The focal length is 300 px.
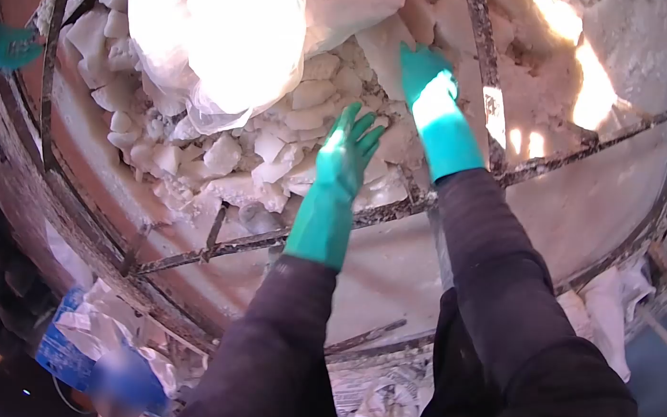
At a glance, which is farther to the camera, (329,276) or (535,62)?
(535,62)

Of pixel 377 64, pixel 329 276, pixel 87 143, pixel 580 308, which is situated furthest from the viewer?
pixel 580 308

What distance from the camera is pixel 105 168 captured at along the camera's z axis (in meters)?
0.723

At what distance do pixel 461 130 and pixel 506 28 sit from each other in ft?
1.329

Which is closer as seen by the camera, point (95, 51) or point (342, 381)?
point (95, 51)

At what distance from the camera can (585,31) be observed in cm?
44.8

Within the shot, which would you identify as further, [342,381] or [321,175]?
[342,381]

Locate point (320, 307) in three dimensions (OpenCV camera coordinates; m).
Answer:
(-0.017, 0.133, 0.378)

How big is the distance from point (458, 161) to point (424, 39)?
378 millimetres

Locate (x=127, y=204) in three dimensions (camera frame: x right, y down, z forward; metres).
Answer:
(-0.704, 0.003, 0.828)

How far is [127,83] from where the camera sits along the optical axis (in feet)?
2.053

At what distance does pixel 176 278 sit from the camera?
1.108 meters

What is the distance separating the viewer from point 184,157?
72.8 cm

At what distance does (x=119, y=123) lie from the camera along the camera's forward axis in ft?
2.115

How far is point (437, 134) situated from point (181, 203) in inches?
29.47

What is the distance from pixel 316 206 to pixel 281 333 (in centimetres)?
18.6

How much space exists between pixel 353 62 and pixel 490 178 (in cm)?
42.4

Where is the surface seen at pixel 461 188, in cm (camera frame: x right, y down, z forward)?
(15.9, -2.3, 34.2)

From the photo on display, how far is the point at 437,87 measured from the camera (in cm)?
38.9

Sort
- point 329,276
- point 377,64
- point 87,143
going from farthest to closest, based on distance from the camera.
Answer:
point 87,143
point 377,64
point 329,276

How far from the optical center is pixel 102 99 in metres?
0.569

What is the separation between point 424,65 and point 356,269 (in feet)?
2.459

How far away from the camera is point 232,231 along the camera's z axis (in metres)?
0.873
